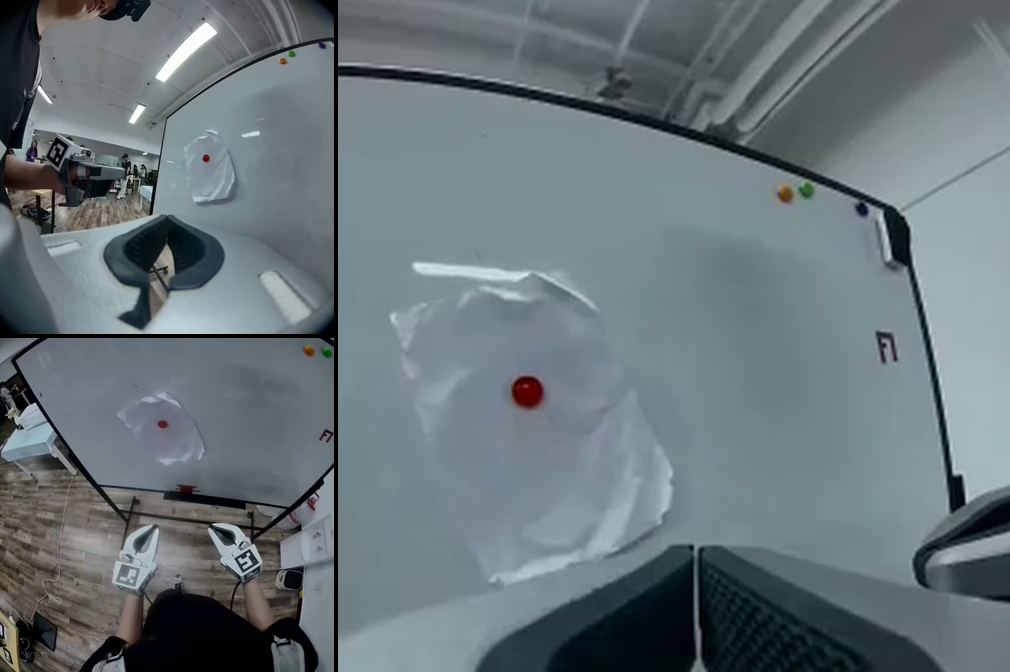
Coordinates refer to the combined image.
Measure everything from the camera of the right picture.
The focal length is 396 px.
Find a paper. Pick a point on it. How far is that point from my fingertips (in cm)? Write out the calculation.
Where the fingertips would meet: at (723, 539), depth ≈ 11.0 cm
Paper: at (531, 428), depth ≈ 37.6 cm
Forward = object depth − fingertip depth = 37.6 − 11.0 = 26.6 cm
Right of the fingertips ≈ -17.2 cm
Down from the fingertips ≈ 1.8 cm
Distance = √(forward² + right² + down²) = √(26.6² + (-17.2)² + 1.8²) = 31.7 cm
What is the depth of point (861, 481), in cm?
55.5
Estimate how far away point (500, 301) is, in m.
0.394
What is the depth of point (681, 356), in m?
0.475
